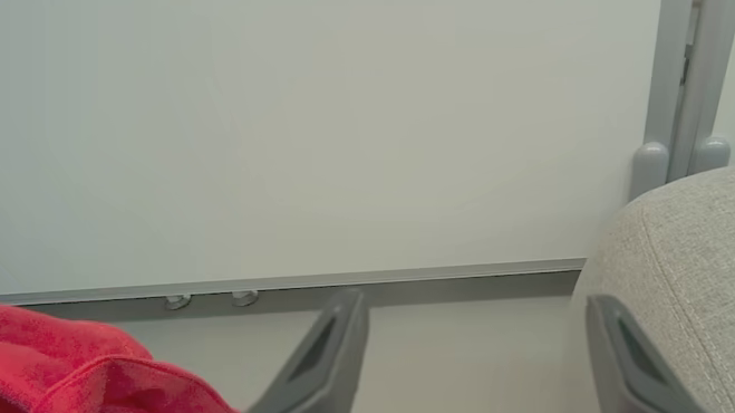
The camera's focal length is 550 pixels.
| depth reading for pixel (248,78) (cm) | 68.6 |
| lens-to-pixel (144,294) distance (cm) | 87.3 |
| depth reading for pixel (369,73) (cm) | 66.2 |
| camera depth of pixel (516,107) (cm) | 65.6 |
